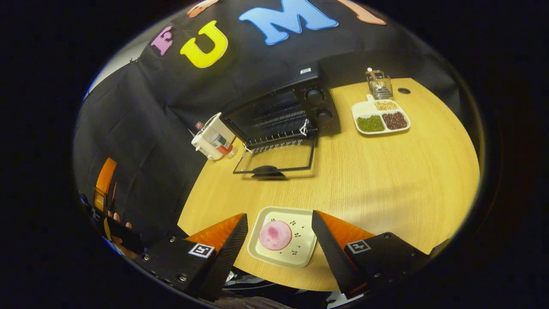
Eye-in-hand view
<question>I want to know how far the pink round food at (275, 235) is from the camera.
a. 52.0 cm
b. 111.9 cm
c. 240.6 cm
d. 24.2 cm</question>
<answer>d</answer>
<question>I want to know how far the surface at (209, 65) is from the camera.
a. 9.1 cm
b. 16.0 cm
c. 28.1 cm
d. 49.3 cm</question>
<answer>d</answer>
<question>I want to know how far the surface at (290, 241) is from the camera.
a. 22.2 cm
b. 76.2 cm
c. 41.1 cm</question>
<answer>a</answer>
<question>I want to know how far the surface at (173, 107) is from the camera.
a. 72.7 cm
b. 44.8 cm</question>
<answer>a</answer>
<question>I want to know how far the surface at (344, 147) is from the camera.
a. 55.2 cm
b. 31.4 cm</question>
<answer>b</answer>
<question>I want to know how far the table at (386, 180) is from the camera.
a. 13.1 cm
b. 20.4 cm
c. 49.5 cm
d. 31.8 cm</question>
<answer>b</answer>
